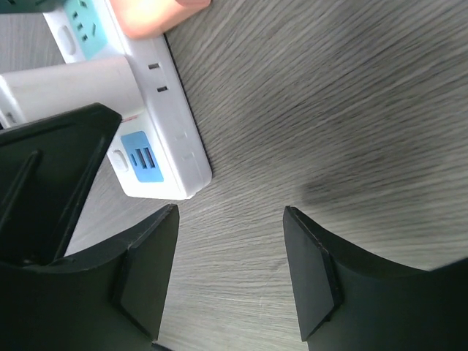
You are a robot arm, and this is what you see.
Q1. Ignoring left-right and up-down, how far ahead of the fingers along the tool axis is the power strip at (86, 32)? A rough figure will do.
A1. ~8 cm.

Q2. quick check: the power strip at (86, 32) left or right of the tool tip
A2. Left.

